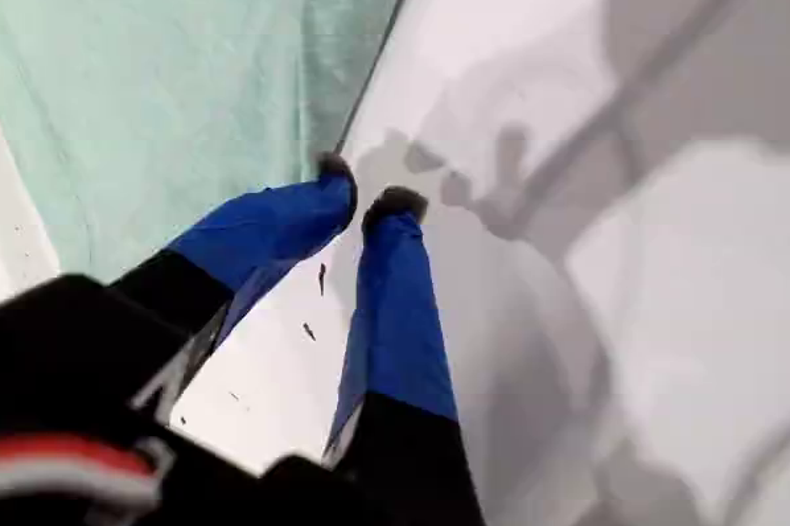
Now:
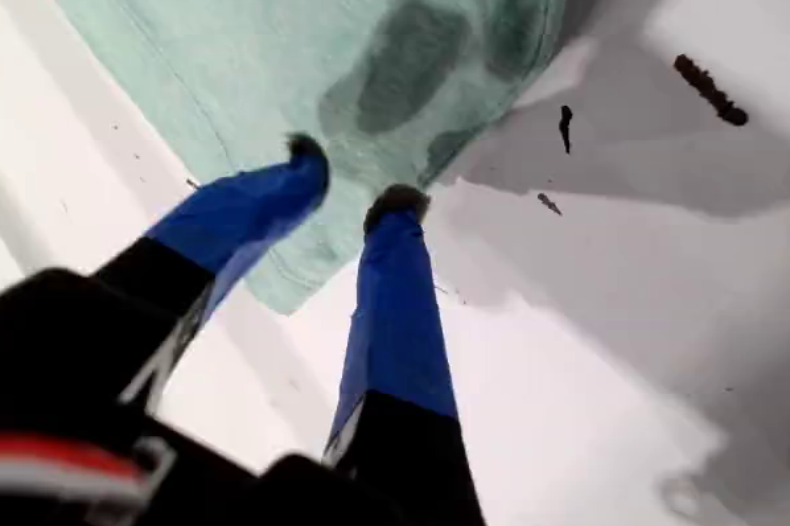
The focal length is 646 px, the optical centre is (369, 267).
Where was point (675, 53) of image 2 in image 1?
hidden
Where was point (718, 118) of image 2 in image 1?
hidden
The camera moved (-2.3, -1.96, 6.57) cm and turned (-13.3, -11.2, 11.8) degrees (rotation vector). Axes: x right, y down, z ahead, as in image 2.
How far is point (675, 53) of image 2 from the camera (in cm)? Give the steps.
In image 1: hidden, so can't triangulate
Estimated depth ≈ 12.8 cm
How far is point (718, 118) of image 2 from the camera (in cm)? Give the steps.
In image 1: hidden, so can't triangulate
Estimated depth ≈ 12.9 cm
